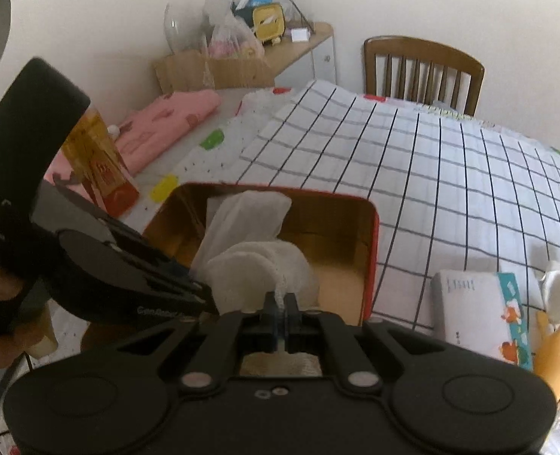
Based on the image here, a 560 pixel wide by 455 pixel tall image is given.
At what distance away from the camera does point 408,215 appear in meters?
0.276

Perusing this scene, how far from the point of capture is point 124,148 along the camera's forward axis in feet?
1.517

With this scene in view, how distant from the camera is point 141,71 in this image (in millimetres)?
605

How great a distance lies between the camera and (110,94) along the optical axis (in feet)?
1.802

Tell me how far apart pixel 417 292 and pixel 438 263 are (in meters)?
0.041

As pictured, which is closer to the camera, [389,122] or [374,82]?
[389,122]

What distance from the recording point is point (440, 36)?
0.745m

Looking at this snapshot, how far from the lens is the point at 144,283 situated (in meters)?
0.114

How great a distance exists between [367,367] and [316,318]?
0.036m

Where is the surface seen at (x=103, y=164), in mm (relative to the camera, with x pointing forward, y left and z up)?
(295, 219, 79)

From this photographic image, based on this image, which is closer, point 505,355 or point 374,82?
point 505,355

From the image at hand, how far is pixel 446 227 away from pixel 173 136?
43.5cm

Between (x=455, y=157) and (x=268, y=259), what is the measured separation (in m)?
0.326

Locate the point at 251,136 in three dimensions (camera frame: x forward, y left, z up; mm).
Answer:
(424, 44, 142)

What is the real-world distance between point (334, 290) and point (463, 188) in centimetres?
21.3

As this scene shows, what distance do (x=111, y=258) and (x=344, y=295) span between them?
17.9cm

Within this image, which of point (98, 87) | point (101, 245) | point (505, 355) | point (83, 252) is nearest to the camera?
point (83, 252)

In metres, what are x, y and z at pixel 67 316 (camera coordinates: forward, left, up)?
(0.243, 0.243, -0.100)

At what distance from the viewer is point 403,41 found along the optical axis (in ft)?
2.527

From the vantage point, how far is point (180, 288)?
140 mm

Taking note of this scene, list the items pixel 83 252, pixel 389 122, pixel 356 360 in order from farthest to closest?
1. pixel 389 122
2. pixel 83 252
3. pixel 356 360

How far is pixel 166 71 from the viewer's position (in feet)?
2.025

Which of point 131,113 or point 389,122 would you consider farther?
point 131,113
